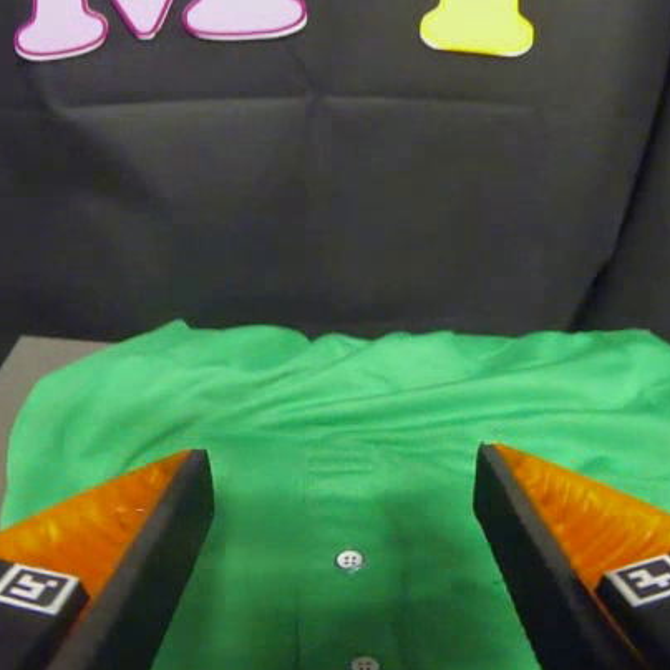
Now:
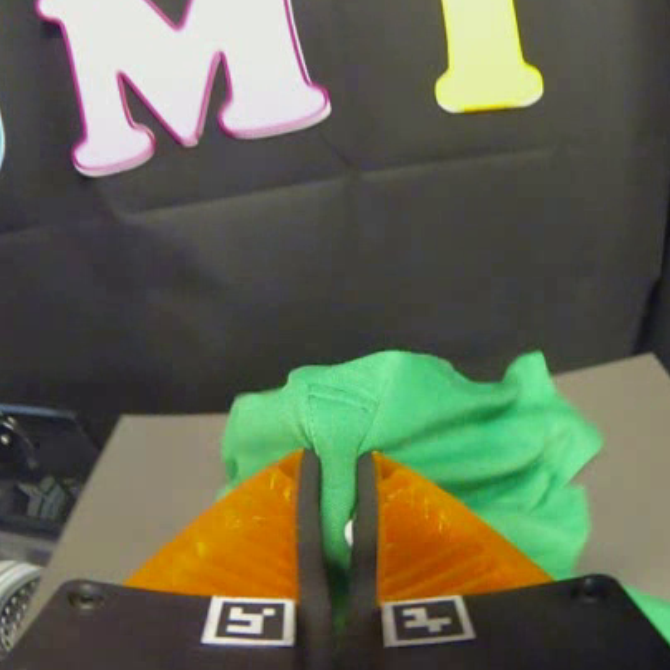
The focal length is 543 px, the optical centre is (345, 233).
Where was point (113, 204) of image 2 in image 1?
[50, 96]
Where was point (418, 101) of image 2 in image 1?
[400, 32]
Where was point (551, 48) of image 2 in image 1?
[548, 5]
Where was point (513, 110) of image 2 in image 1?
[497, 58]
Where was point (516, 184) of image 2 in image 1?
[483, 137]
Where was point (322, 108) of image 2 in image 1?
[297, 21]
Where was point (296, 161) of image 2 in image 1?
[258, 74]
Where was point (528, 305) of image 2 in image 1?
[473, 267]
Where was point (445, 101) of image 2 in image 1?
[428, 37]
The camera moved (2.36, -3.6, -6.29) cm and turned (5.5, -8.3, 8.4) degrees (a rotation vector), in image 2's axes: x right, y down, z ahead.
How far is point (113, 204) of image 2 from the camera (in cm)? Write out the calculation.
Match in image 1: (50, 96)
Lens distortion: too large to triangulate
Depth by eye ≈ 70.4 cm
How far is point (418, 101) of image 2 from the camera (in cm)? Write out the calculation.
Match in image 1: (400, 32)
Lens distortion: too large to triangulate
Depth by eye ≈ 71.1 cm
